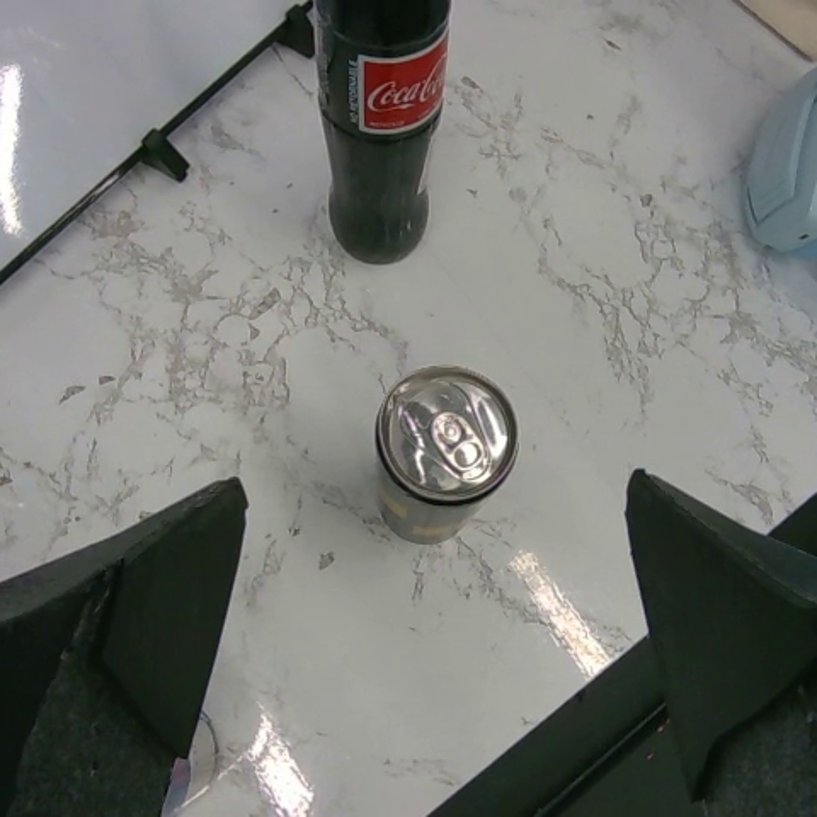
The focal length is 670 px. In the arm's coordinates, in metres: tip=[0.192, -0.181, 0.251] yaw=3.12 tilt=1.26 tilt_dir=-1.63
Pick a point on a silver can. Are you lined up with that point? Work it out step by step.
Silver can: at (448, 424)
Going straight down, the gripper lands at: (398, 603)
Error right in the image ≈ 0.014 m
Error up in the image ≈ 0.052 m
Image right, in the arm's axes = (cos(yaw), sin(yaw)) = (cos(3.12), sin(3.12)) = (-1.000, 0.022)
Image up, in the arm's axes = (-sin(yaw), cos(yaw)) = (-0.022, -1.000)
Move = error right · image right + error up · image up = 0.014 · (-1.000, 0.022) + 0.052 · (-0.022, -1.000) = (-0.015, -0.052) m
New position = tip + move = (0.192, -0.181) + (-0.015, -0.052) = (0.177, -0.233) m
Distance to move = √((-0.015)² + (-0.052)²) = 0.054 m
Lined up (within 0.02 m)? 0.054 ≥ 0.02, so no
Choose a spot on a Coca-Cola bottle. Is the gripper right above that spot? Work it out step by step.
Coca-Cola bottle: at (380, 46)
Going straight down, the gripper lands at: (398, 603)
Error right in the image ≈ -0.017 m
Error up in the image ≈ 0.213 m
Image right, in the arm's axes = (cos(yaw), sin(yaw)) = (cos(3.12), sin(3.12)) = (-1.000, 0.022)
Image up, in the arm's axes = (-sin(yaw), cos(yaw)) = (-0.022, -1.000)
Move = error right · image right + error up · image up = -0.017 · (-1.000, 0.022) + 0.213 · (-0.022, -1.000) = (0.012, -0.213) m
New position = tip + move = (0.192, -0.181) + (0.012, -0.213) = (0.204, -0.394) m
Distance to move = √(0.012² + (-0.213)²) = 0.213 m
Lined up (within 0.02 m)? 0.213 ≥ 0.02, so no
